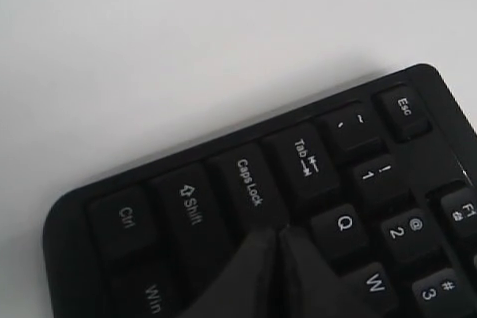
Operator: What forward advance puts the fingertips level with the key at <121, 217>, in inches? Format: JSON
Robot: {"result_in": 1.2}
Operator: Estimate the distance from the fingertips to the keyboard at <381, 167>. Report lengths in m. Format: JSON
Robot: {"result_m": 0.056}
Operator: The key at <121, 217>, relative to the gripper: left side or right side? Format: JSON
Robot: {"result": "left"}
